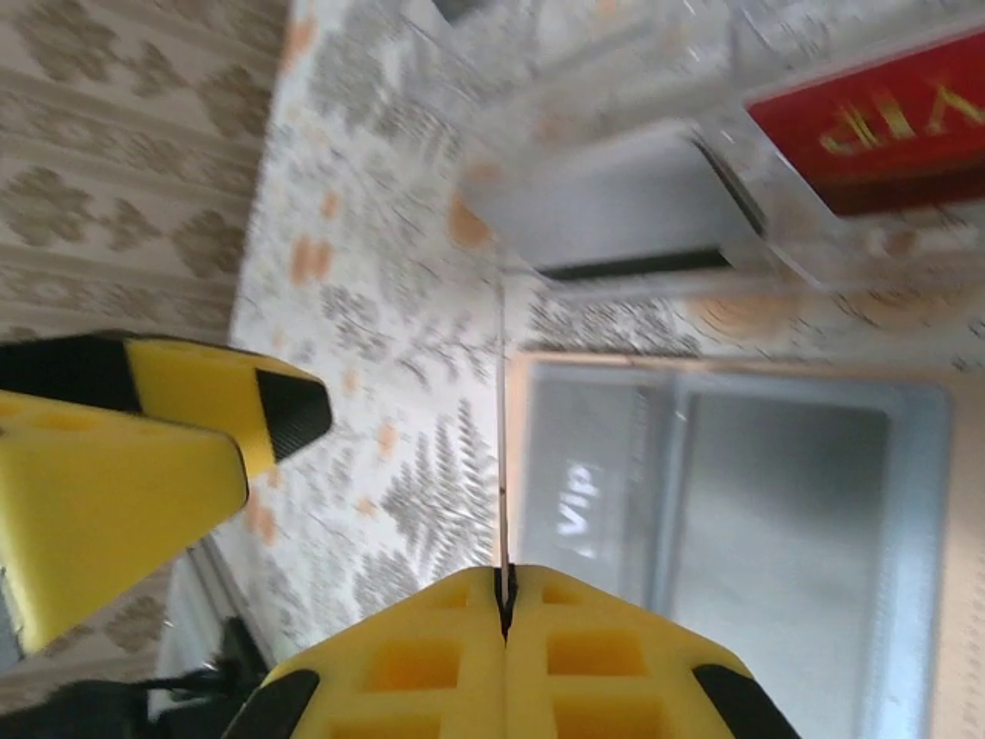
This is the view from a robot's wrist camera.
Operator: which way does the red card at [885, 123] need to move to get to the grey card marked VIP at [577, 516]? left or right?
Robot: left
Operator: Does moving the gripper forward 9 centimetres result in the fingertips stopping short of the red card at [885, 123]? (yes/no)
Robot: no
Operator: Ignoring horizontal offset, is the grey card marked VIP at [577, 516] down or up from the red card at [885, 123] in the frame?
Robot: down
Operator: Does the grey card marked VIP at [577, 516] have to move farther from or closer to the camera to get to the red card at [885, 123]?
Robot: closer
